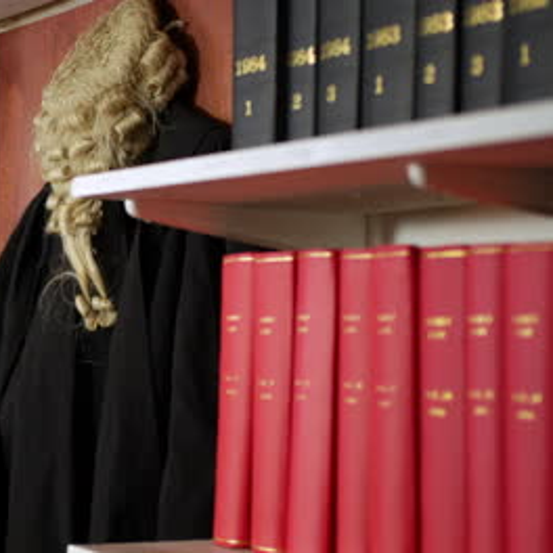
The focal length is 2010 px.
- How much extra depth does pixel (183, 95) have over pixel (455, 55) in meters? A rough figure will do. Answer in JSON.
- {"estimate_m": 0.5}
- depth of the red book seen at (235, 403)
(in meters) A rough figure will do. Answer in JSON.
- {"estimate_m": 2.0}
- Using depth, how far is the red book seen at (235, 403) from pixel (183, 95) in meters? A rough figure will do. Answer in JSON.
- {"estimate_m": 0.5}
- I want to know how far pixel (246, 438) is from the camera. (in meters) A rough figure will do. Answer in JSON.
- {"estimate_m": 2.0}
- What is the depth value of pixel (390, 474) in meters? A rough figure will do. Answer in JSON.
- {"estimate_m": 1.8}
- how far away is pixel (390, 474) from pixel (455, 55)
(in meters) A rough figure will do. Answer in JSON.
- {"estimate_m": 0.4}
